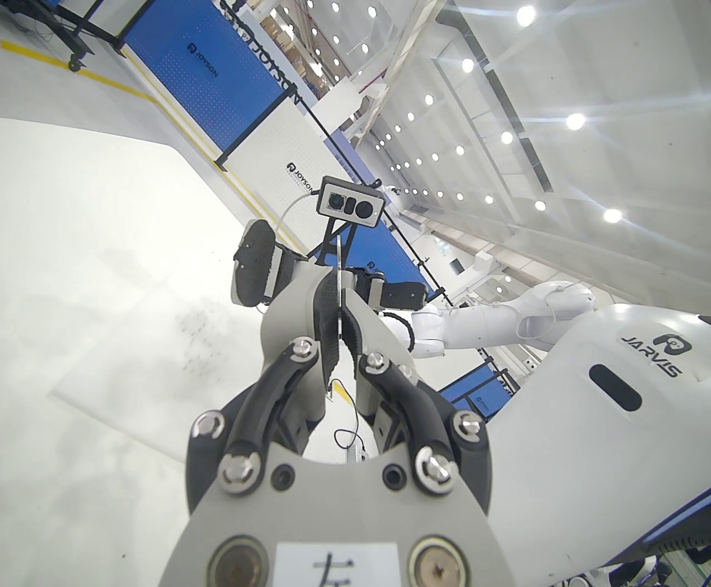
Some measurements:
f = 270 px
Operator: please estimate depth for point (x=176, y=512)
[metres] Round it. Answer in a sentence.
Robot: The depth of point (x=176, y=512) is 0.2 meters.
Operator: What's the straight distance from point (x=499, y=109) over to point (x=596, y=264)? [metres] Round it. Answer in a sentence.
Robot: A string stretched from point (x=499, y=109) to point (x=596, y=264) would measure 4.0 meters.
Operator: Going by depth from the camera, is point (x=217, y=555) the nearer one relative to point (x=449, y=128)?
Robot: Yes.
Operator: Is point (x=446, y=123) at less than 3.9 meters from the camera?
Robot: No.
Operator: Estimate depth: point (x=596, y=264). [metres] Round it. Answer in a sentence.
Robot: The distance from the camera to point (x=596, y=264) comes out to 5.6 meters.
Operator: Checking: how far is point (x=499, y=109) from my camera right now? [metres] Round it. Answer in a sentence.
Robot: In camera coordinates, point (x=499, y=109) has a depth of 5.5 meters.
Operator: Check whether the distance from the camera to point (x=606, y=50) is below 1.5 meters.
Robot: No.
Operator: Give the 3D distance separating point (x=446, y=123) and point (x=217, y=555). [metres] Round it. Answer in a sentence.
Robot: Measured point to point, point (x=446, y=123) and point (x=217, y=555) are 8.5 meters apart.
